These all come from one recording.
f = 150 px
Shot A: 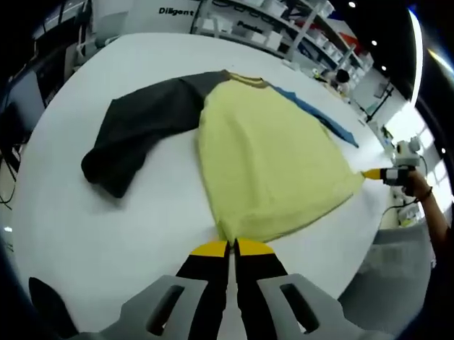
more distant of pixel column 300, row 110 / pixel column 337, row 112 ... pixel column 337, row 112
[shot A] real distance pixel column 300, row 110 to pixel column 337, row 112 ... 46.2 cm
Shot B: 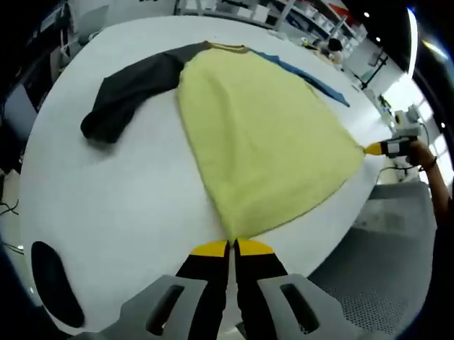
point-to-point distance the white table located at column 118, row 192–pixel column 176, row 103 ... 13.2 cm
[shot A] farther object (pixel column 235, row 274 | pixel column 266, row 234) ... pixel column 266, row 234
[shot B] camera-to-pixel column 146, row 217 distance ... 11.8 cm
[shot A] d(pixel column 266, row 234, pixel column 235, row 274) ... 5.1 cm
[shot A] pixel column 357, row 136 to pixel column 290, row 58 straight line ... 216.7 cm
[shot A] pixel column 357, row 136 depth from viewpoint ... 52.9 cm
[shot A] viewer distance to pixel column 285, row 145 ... 23.6 cm
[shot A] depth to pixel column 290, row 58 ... 185.5 cm
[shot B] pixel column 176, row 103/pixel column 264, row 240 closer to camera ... pixel column 264, row 240
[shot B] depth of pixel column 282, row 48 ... 52.2 cm
